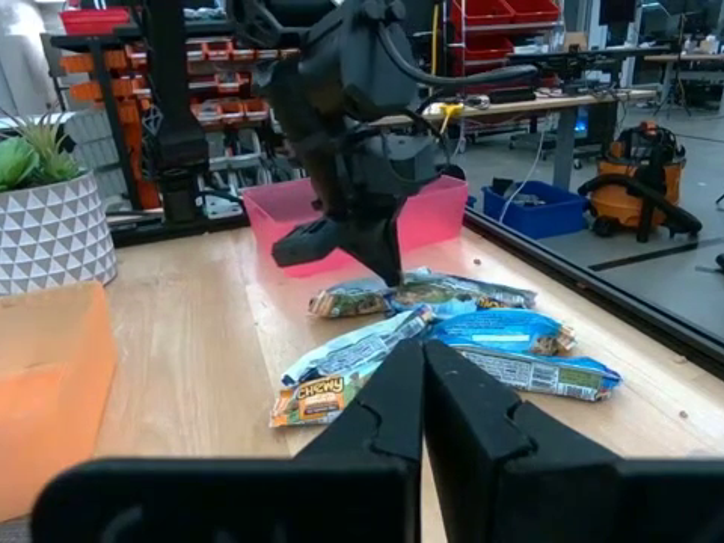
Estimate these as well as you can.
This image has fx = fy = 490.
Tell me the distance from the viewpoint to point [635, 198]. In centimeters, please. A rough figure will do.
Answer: I'd say 270 cm.
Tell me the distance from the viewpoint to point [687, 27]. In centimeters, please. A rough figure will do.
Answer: I'd say 514 cm.
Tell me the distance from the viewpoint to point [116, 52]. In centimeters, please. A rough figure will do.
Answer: I'd say 247 cm.
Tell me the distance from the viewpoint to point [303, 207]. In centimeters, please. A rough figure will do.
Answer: I'd say 74 cm.
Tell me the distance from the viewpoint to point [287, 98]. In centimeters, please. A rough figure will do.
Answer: I'd say 37 cm.
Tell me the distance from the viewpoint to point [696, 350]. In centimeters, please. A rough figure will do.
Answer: I'd say 37 cm.
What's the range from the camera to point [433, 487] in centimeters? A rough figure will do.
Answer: Maybe 28 cm.
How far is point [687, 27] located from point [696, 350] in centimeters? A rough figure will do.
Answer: 637 cm or so.
